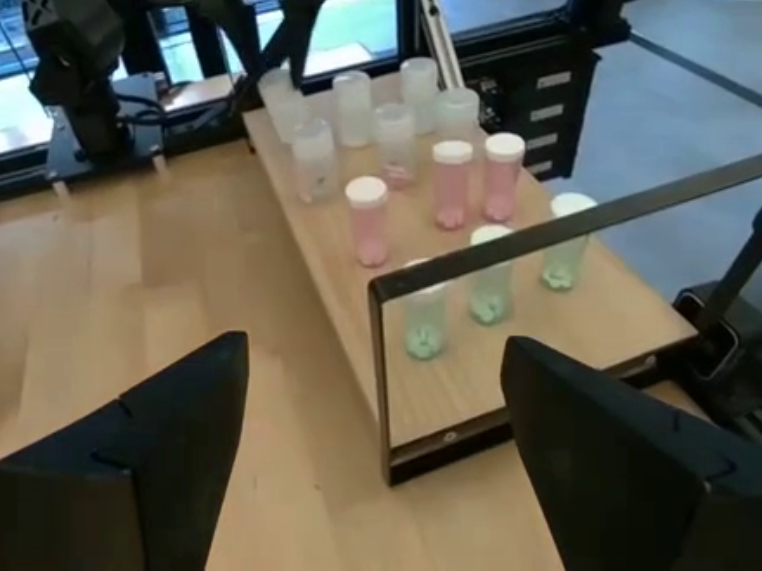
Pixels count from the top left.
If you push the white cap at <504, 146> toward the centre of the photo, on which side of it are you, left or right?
Right
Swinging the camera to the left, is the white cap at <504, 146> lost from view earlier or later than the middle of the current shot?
Earlier
